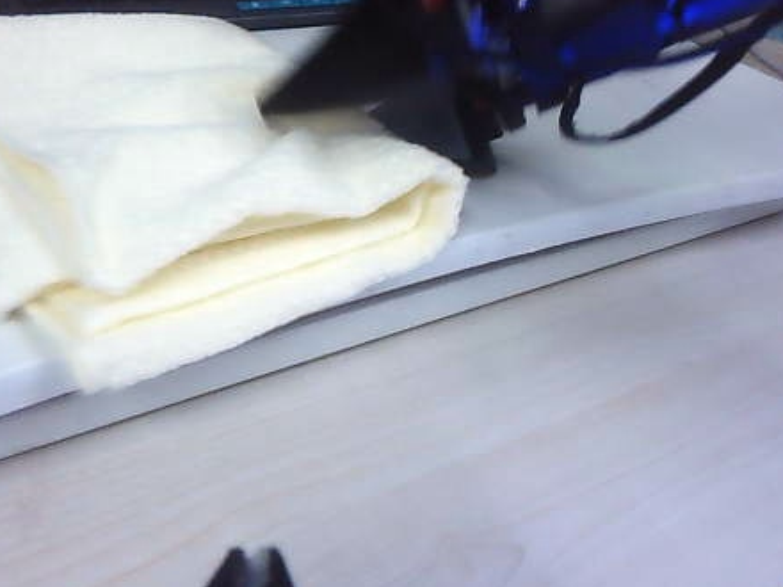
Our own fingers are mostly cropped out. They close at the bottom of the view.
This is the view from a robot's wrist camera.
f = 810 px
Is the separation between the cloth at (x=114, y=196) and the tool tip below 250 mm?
Yes

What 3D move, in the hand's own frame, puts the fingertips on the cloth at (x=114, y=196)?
Left: 66 mm, down: 36 mm, forward: 174 mm

